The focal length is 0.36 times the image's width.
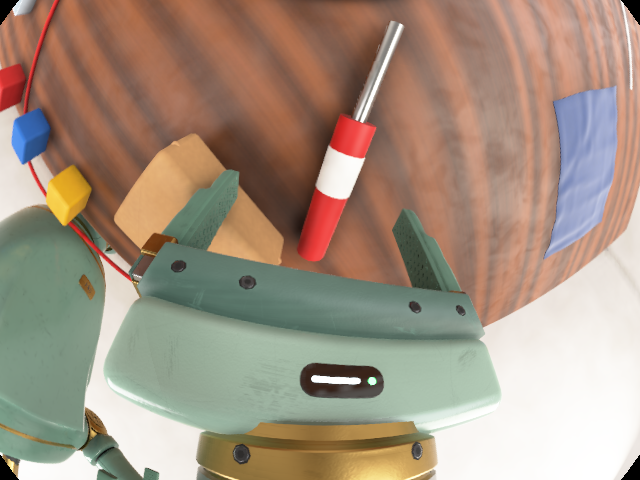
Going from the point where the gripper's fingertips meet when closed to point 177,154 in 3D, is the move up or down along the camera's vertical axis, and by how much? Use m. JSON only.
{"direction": "up", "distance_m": 0.026}

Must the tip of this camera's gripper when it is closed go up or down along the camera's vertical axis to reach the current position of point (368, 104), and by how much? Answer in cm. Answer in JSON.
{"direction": "up", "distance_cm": 6.7}

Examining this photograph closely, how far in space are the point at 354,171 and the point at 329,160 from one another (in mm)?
20

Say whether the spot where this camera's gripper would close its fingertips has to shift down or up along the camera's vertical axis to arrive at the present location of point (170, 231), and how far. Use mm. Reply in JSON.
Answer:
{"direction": "down", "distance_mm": 22}

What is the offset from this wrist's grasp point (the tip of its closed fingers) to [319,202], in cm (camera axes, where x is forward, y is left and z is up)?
(3.1, 0.1, 0.4)

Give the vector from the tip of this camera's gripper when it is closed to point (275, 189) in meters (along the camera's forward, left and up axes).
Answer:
(0.051, 0.040, 0.020)

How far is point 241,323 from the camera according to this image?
5.0 cm

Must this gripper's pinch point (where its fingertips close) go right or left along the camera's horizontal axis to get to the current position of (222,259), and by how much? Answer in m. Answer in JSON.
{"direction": "left", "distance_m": 0.029}

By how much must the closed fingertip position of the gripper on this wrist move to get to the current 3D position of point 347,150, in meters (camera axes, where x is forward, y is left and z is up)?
(0.002, -0.018, 0.037)

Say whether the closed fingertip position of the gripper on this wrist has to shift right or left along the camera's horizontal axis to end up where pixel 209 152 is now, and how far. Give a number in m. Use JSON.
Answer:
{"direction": "left", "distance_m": 0.081}

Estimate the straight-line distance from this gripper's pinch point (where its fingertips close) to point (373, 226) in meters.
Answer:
0.09

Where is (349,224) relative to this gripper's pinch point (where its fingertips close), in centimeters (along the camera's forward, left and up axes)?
(7.4, -2.8, -1.0)

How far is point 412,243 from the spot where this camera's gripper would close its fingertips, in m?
0.06

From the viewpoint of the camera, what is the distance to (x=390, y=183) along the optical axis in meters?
0.20

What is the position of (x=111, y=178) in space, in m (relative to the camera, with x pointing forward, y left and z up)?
(0.185, 0.241, 0.071)

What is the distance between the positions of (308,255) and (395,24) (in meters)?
0.20

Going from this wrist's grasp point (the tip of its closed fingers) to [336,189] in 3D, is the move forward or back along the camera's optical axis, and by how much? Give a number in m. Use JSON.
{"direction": "forward", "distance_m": 0.020}

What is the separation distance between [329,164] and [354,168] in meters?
0.02

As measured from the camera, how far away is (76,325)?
23.9cm

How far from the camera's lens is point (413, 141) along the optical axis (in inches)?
6.72
